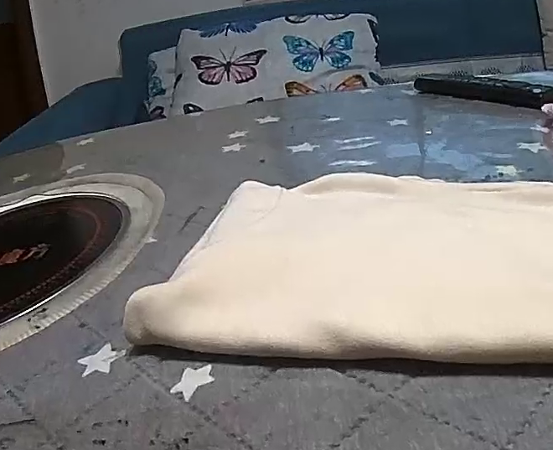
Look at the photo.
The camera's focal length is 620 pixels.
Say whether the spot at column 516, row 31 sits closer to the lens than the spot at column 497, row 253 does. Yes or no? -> No
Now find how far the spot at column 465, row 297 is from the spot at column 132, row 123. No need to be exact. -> 176 cm
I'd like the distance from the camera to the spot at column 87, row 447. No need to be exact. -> 24 cm
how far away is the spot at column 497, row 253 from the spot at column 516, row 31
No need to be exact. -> 185 cm
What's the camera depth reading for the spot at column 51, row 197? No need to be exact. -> 57 cm
